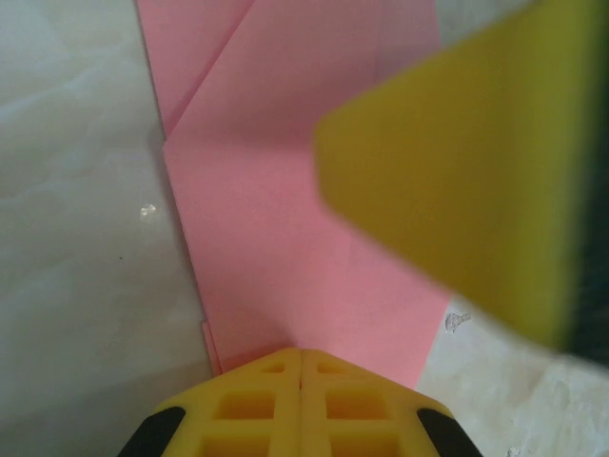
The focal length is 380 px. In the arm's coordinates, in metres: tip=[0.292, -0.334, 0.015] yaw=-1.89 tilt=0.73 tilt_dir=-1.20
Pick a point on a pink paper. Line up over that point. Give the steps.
Pink paper: at (288, 276)
Where the gripper would land: (296, 365)
Error right in the image ≈ -0.002 m
Error up in the image ≈ 0.023 m
Image right, in the arm's axes = (cos(yaw), sin(yaw)) = (cos(-1.89), sin(-1.89)) = (-0.314, -0.949)
Image up, in the arm's axes = (-sin(yaw), cos(yaw)) = (0.949, -0.314)
Move = error right × image right + error up × image up = -0.002 × (-0.314, -0.949) + 0.023 × (0.949, -0.314) = (0.022, -0.005) m
Goal = tip + move = (0.292, -0.334) + (0.022, -0.005) = (0.314, -0.339) m
Distance to move = √(0.022² + (-0.005)²) = 0.023 m
Already lined up (within 0.02 m)? 0.023 ≥ 0.02, so no
